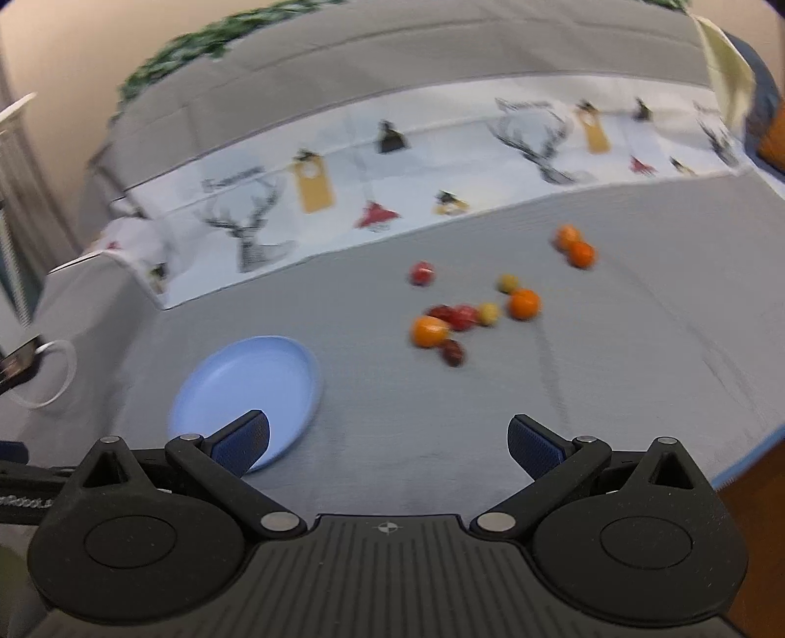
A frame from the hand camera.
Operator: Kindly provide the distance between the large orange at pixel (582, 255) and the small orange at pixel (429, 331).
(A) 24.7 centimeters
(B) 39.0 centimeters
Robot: A
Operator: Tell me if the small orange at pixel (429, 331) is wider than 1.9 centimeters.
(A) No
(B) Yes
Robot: B
